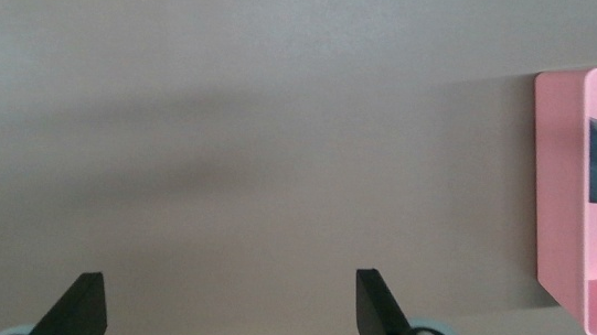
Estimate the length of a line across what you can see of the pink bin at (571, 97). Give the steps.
True span ≈ 30.6 cm
Edge pixels: (573, 71), (573, 315)
Span in the image = 315 - 71 = 244 px
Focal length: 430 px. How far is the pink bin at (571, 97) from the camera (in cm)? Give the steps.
Depth = focal length * true span / span in the image = 430 * 30.6 / 244 = 53.9 cm
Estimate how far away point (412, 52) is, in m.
0.549
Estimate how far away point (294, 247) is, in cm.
58.7
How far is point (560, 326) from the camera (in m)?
0.605
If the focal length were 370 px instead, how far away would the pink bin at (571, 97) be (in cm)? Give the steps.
Depth = focal length * true span / span in the image = 370 * 30.6 / 244 = 46.4 cm
